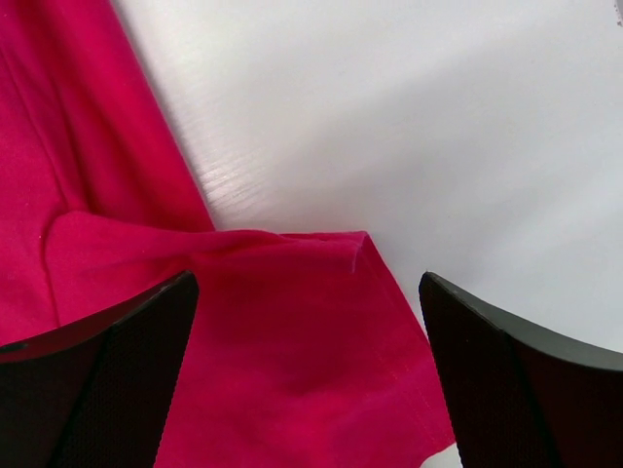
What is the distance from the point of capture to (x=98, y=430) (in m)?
0.083

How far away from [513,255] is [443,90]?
0.090m

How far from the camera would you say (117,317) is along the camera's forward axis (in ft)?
0.318

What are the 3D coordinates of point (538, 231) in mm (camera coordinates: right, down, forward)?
(116, -1, 194)

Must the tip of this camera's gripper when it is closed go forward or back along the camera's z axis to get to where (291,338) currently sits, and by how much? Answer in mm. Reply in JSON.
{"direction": "forward", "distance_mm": 27}

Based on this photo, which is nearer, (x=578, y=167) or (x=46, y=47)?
(x=46, y=47)

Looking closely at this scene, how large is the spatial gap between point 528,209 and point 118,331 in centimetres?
19.0

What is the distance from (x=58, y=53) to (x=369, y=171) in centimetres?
14.1

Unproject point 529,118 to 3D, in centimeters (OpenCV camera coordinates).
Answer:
(10.7, -5.7, 18.7)

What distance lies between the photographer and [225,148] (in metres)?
0.175

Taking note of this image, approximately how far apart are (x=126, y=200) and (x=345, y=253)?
0.096 m

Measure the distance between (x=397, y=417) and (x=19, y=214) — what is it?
0.191 meters

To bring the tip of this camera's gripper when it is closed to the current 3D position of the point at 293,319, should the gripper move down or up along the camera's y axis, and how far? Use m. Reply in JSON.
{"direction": "down", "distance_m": 0.021}

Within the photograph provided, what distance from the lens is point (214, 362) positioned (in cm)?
17.0

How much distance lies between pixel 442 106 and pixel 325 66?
5.9 centimetres

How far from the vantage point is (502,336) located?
8.6 cm

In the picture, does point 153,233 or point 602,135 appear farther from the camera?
point 602,135

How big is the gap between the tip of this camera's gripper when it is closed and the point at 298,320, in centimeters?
3.4

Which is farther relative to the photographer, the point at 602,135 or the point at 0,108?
the point at 602,135

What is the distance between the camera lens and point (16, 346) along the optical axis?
77mm

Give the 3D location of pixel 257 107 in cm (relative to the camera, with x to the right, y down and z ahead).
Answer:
(-2.5, -5.8, 17.5)

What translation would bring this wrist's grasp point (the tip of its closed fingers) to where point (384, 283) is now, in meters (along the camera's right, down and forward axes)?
(0.036, 0.005, 0.031)

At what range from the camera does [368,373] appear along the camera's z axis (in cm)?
18.2

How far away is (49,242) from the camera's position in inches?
6.00

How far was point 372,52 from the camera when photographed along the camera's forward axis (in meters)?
0.177
